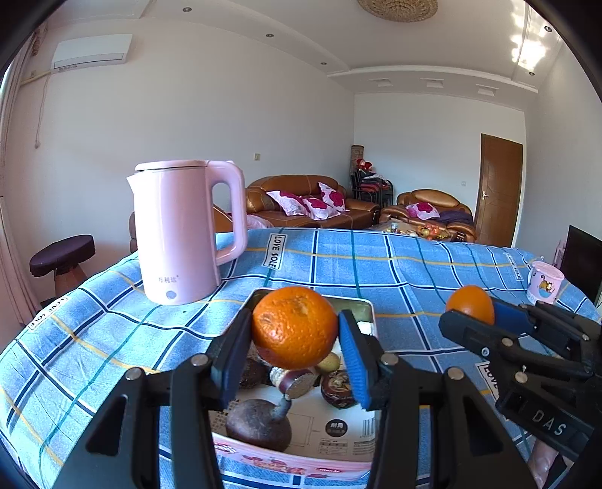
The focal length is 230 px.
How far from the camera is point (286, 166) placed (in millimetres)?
3048

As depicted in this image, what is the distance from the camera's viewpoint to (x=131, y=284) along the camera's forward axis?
332 mm

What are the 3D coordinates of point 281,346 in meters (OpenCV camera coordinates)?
(-0.006, 0.042, 0.102)

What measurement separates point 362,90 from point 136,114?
4135 mm

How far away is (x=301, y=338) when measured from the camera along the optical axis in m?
0.103

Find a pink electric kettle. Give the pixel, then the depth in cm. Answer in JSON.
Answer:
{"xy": [181, 231], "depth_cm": 30.3}

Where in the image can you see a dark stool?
(62, 258)

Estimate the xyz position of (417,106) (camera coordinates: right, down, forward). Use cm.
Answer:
(232.2, -285.7, 319.5)

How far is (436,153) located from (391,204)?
4.436ft

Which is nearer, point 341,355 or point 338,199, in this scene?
point 341,355

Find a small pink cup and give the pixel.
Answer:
[544, 282]

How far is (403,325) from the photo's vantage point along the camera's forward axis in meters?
0.287

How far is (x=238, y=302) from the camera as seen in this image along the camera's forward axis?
13.00 inches

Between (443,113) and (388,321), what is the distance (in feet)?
15.073

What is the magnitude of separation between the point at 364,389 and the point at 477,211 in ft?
14.843

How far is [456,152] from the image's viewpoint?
3.032m

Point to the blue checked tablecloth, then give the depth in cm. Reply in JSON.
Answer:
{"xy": [376, 271], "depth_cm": 41.6}

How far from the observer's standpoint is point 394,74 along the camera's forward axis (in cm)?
263.9

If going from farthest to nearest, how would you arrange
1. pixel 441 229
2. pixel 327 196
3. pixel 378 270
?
1. pixel 327 196
2. pixel 441 229
3. pixel 378 270

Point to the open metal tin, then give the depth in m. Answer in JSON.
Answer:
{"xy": [367, 312], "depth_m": 0.272}

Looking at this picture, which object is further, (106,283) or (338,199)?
(338,199)

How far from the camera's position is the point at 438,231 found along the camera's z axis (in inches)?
73.62
